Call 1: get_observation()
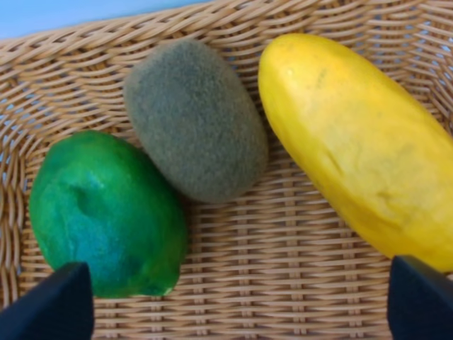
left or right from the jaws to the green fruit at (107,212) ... left
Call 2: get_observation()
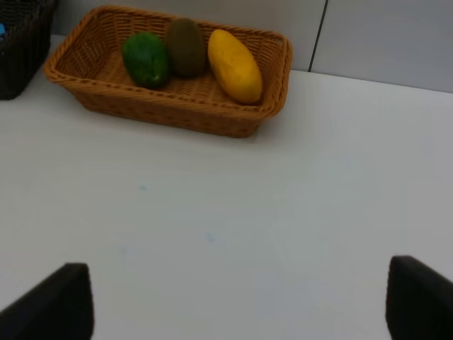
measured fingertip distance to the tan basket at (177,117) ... 44.0 centimeters
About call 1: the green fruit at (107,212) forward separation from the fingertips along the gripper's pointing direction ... 6.0 centimeters
